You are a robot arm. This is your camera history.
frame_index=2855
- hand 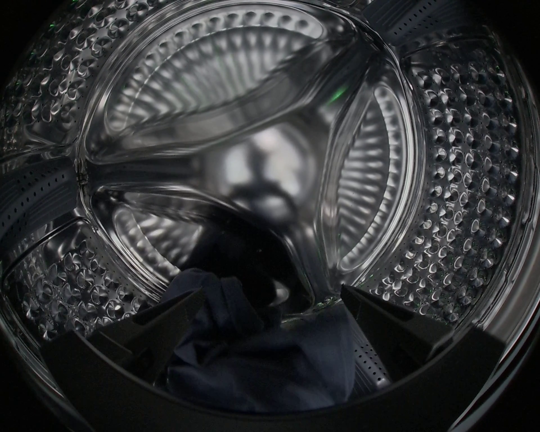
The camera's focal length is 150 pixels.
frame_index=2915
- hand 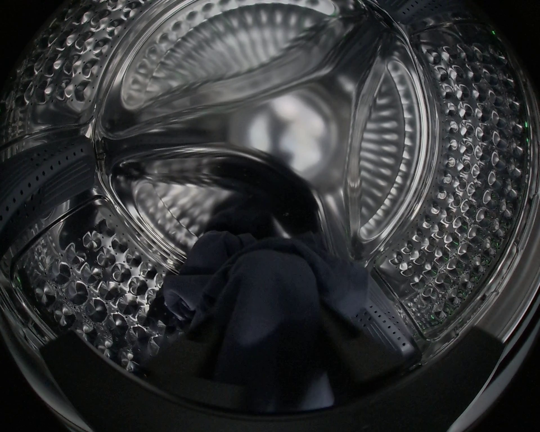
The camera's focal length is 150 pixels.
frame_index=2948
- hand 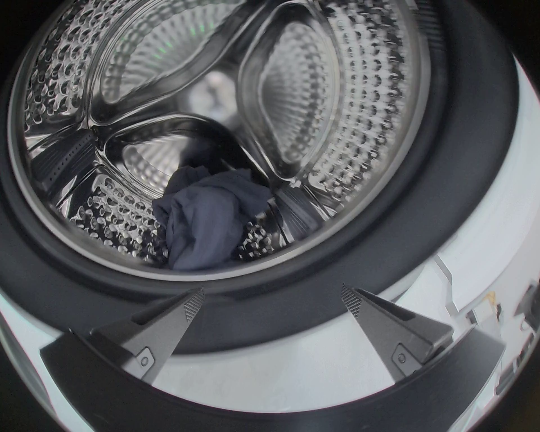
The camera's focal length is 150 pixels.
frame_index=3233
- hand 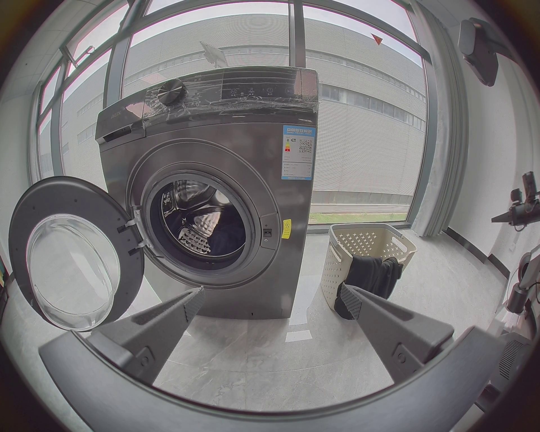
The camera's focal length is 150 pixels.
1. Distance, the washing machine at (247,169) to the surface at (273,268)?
28.0 cm
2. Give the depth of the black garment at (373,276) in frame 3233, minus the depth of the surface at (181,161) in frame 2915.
28.1 cm
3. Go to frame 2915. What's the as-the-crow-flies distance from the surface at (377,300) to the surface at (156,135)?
34.4 cm
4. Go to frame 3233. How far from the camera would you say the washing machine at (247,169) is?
29.3 cm
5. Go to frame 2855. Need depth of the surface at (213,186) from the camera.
12.6 cm
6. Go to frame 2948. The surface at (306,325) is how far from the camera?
9.7 cm
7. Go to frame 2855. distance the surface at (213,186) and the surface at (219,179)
0.9 cm
